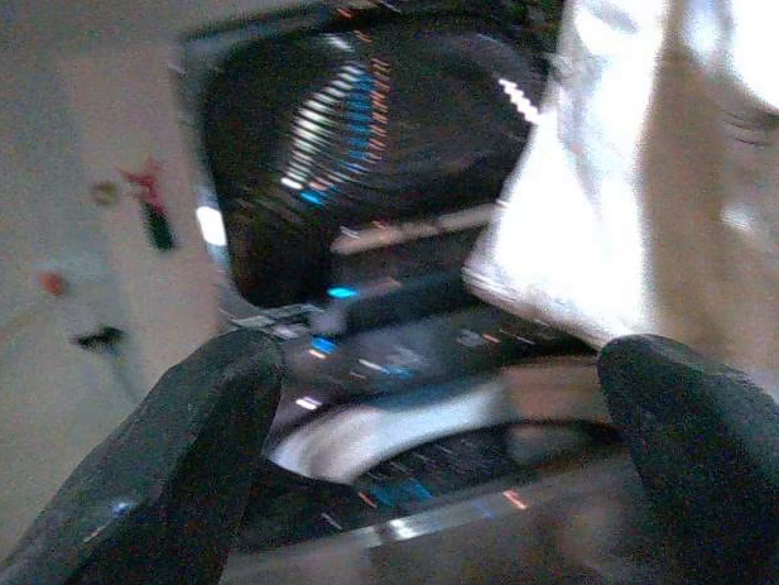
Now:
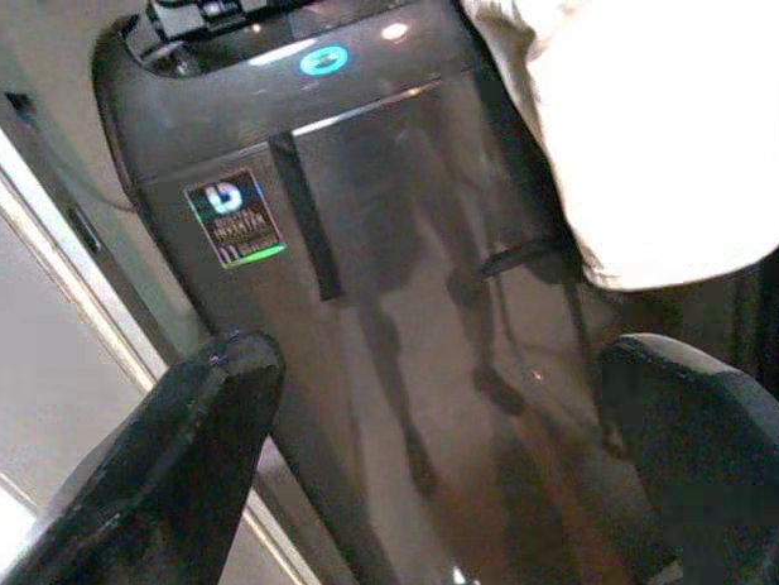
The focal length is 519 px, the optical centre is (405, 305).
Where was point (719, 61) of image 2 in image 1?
out of view
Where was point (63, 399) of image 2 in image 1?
out of view
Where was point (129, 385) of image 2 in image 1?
out of view
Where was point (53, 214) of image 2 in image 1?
out of view
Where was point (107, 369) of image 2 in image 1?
out of view
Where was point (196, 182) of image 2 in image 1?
out of view
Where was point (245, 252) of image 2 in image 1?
out of view
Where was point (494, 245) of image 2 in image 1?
out of view
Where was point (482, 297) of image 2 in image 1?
out of view
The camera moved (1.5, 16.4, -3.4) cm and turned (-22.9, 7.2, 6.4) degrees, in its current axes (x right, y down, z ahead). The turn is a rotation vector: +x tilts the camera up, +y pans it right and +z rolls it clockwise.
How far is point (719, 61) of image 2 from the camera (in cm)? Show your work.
Match in image 1: out of view, so can't triangulate
Depth ≈ 30.7 cm
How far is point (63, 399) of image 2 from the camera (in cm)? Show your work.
Match in image 1: out of view, so can't triangulate
Depth ≈ 27.8 cm
